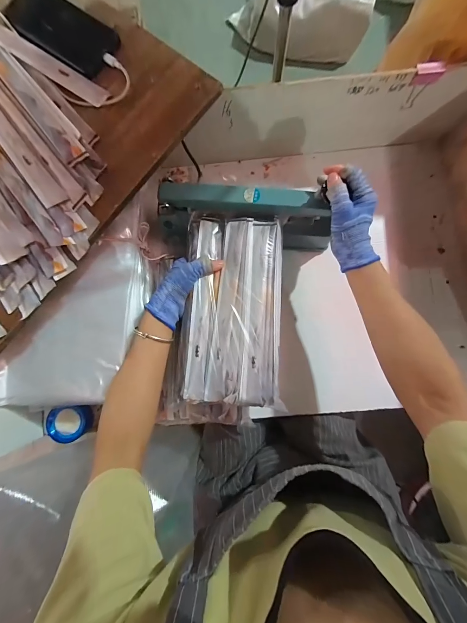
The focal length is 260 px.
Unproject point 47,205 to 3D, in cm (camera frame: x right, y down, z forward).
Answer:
(-23.7, -13.5, 32.7)

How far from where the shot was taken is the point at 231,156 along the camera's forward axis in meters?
0.490

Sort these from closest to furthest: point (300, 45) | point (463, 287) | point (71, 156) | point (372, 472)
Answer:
1. point (71, 156)
2. point (372, 472)
3. point (463, 287)
4. point (300, 45)

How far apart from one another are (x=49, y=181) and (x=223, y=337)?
30.8cm

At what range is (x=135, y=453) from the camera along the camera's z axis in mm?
316

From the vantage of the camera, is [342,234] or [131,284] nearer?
[342,234]

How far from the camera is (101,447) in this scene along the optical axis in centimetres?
30.9

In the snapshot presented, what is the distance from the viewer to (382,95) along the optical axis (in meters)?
0.406

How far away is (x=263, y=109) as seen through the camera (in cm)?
42.1

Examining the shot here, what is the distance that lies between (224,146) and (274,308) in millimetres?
315

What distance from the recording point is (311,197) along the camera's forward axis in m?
0.379

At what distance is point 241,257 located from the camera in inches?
15.15

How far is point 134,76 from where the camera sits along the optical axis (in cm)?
36.6

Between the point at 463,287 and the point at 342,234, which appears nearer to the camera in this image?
the point at 342,234

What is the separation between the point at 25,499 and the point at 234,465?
0.987 ft

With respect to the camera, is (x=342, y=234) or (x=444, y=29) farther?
(x=444, y=29)

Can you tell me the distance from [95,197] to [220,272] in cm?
19.7

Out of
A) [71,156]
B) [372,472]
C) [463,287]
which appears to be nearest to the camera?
[71,156]

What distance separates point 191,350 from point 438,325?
0.454 meters

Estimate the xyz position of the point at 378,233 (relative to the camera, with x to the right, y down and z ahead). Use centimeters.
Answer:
(27.6, -14.7, 48.6)

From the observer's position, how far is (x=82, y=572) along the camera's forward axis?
0.196m

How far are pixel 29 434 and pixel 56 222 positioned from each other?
36.5 cm

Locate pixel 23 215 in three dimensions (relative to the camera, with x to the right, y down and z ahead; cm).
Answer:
(-26.7, -12.1, 32.5)
